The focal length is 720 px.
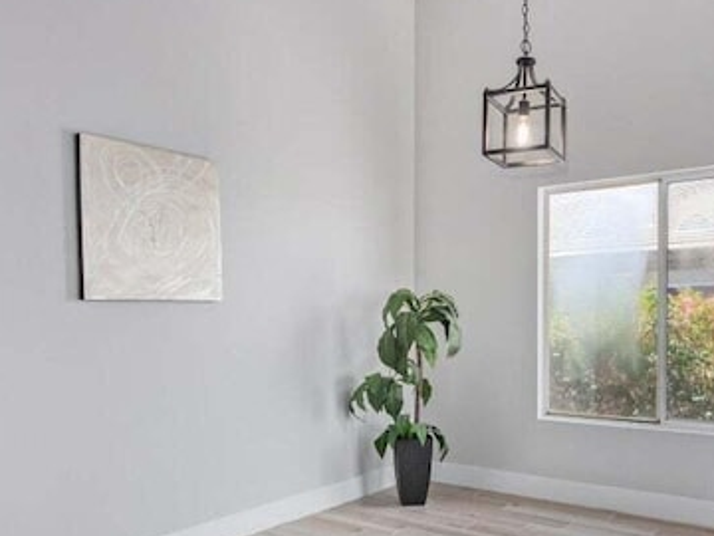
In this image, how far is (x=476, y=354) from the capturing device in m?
4.93

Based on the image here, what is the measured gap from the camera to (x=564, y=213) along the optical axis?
4.69 m

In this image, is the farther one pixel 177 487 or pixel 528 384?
pixel 528 384

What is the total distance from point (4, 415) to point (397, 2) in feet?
11.9

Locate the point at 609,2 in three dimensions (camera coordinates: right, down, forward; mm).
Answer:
(1575, -1643, 4424)

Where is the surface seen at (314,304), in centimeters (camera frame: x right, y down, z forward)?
(-25, 23, 447)

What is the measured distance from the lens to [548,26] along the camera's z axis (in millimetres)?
4656

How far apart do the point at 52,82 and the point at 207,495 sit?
6.91 feet

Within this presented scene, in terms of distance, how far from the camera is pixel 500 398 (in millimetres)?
4809

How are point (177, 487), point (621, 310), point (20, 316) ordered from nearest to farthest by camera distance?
point (20, 316) < point (177, 487) < point (621, 310)

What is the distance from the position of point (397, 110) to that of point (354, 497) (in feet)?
8.72

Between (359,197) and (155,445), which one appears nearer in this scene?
(155,445)

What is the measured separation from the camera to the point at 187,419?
12.2ft

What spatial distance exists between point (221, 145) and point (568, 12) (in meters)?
2.38

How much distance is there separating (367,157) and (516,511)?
2.47 meters

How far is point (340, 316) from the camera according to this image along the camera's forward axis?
465cm

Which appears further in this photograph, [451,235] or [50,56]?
[451,235]

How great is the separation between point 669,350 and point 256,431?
249cm

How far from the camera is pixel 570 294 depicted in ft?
15.3

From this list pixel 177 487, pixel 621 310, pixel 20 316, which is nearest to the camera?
pixel 20 316

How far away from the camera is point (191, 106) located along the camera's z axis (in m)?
3.79

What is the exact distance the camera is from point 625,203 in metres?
4.43

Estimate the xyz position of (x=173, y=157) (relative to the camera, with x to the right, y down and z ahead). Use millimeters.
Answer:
(-883, -532, 3652)
